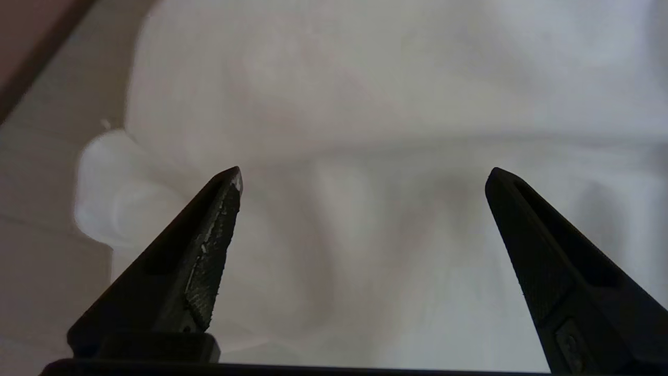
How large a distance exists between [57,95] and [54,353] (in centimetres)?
54.7

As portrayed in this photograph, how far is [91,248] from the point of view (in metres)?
0.675

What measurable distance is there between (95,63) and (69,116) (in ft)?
0.478

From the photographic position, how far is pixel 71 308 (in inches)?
25.07

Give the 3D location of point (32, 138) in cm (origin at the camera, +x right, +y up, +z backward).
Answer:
(-64.8, 11.8, -72.9)

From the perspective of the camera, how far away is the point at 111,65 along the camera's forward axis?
2.653 ft

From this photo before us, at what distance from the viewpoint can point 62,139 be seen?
0.737 m

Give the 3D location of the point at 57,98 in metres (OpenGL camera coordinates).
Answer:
(-0.623, 0.214, -0.765)

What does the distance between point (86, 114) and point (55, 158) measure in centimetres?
11.6

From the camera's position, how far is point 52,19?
81.3 centimetres

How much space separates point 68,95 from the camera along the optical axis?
771 mm

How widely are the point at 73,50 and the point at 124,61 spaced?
11.6 cm

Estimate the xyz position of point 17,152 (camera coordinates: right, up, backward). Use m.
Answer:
(-0.667, 0.087, -0.717)

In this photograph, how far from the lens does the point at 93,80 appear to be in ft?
2.591

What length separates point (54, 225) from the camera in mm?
679

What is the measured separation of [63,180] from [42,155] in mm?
78

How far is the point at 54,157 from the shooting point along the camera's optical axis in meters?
0.722
